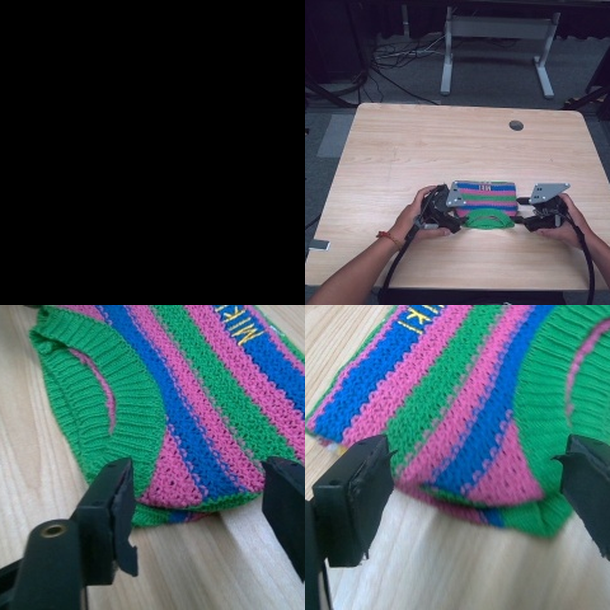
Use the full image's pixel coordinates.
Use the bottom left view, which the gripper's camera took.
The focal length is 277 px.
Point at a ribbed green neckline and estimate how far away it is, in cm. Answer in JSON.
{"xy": [99, 401], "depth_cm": 13.5}
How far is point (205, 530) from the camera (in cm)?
12.9
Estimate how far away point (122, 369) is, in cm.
14.5
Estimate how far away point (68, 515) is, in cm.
12.5
